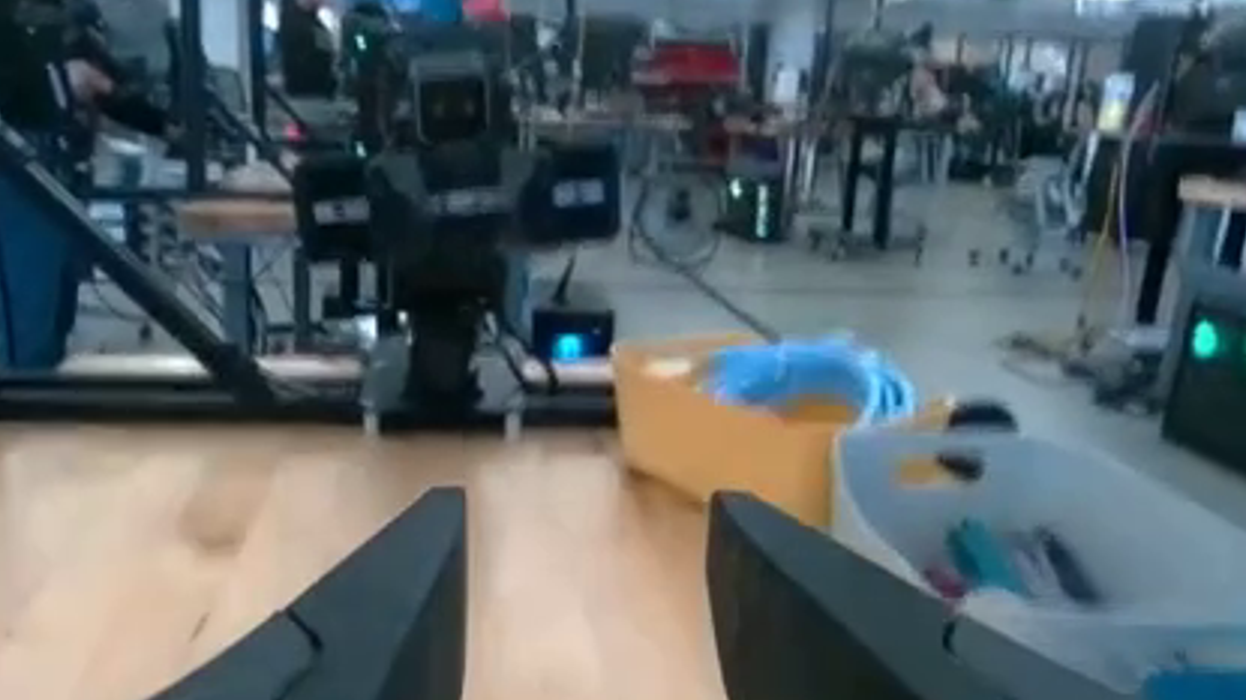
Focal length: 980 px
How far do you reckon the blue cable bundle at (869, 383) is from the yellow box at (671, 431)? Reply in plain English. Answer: Measured in 3D, the distance from the blue cable bundle at (869, 383) to the yellow box at (671, 431) is 0.131 meters.
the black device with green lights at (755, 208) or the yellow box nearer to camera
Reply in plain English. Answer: Between the yellow box and the black device with green lights at (755, 208), the nearer to the camera turns out to be the yellow box.
